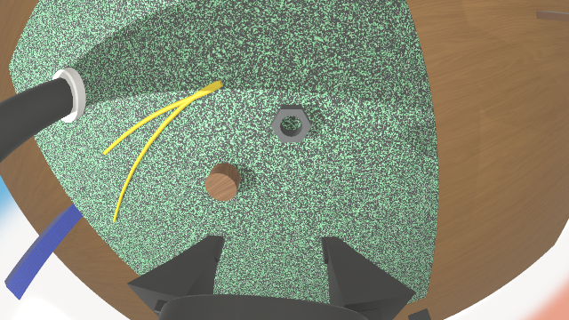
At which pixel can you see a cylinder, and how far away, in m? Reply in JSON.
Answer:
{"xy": [222, 181], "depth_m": 0.269}

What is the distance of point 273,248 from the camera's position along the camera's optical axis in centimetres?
36.3

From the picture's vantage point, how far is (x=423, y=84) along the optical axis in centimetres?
22.8

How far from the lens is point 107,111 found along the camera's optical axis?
0.253m

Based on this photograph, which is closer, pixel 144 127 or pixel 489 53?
pixel 144 127

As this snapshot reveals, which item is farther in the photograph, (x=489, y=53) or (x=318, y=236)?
(x=489, y=53)

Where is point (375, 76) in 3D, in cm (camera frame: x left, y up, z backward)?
(-10.4, 9.5, -22.9)

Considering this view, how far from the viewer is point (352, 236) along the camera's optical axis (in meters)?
0.346

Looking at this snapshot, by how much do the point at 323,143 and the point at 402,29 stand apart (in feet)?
0.559

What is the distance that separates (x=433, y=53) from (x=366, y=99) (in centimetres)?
99.0

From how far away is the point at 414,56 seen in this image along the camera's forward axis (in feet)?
0.700

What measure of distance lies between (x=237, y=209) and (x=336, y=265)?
0.253m

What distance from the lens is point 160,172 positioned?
0.978ft

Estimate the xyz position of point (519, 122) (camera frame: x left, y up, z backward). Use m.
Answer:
(-1.694, 0.272, -0.949)

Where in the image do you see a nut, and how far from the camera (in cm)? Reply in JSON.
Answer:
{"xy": [294, 133], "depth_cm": 25.2}

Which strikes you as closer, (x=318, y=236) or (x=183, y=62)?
(x=183, y=62)

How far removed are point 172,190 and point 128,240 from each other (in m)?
0.227

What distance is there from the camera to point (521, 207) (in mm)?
1326

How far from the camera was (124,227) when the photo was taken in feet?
1.204
